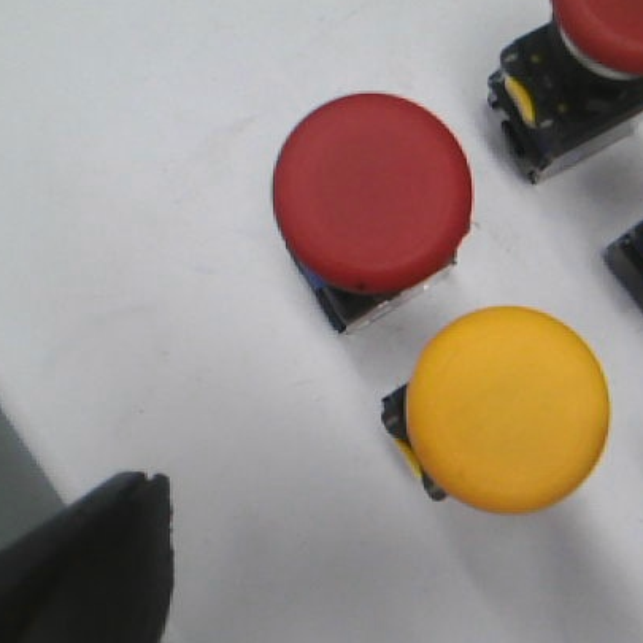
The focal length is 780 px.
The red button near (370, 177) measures 3.8 cm across.
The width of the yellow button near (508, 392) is 3.8 cm.
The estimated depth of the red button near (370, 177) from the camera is 15.0 cm.
